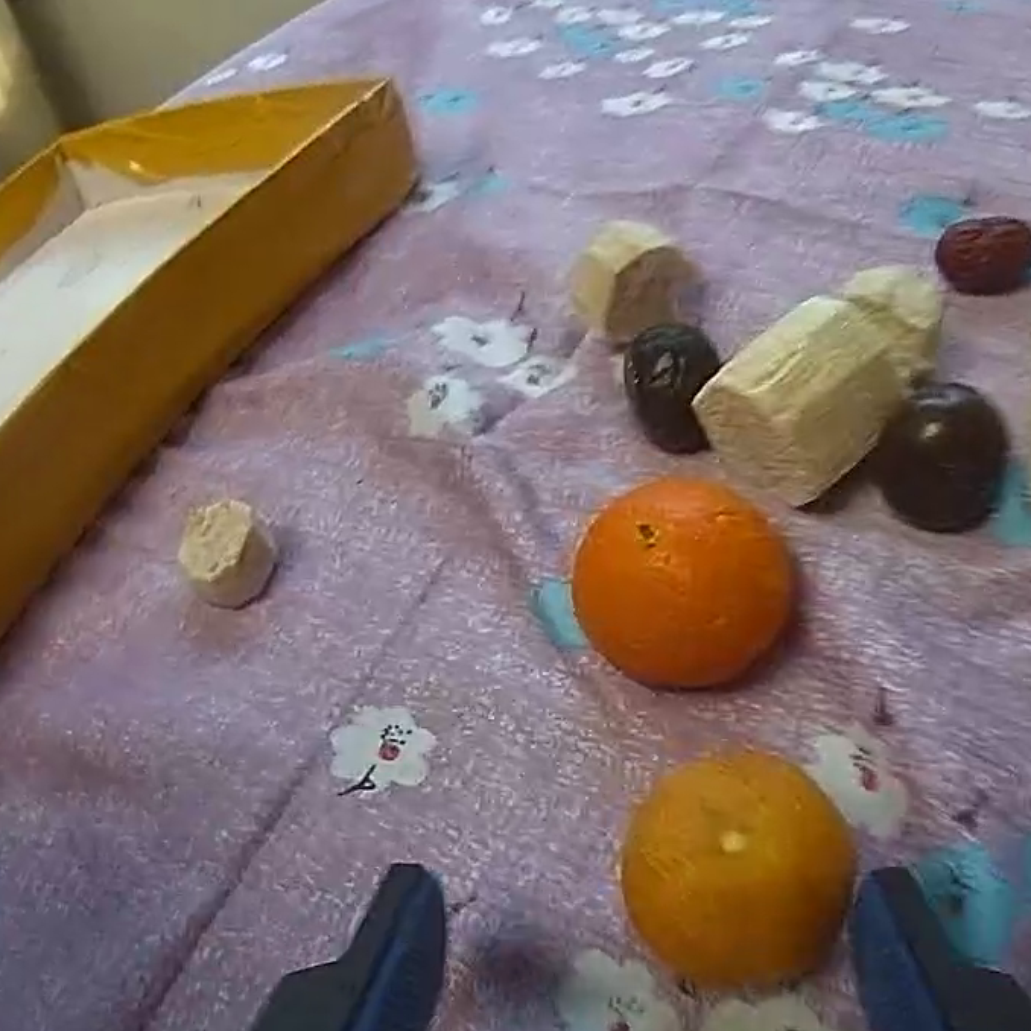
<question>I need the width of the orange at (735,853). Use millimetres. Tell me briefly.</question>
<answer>Looks like 31 mm.</answer>
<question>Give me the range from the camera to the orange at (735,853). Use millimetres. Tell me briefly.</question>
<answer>The depth is 115 mm.</answer>
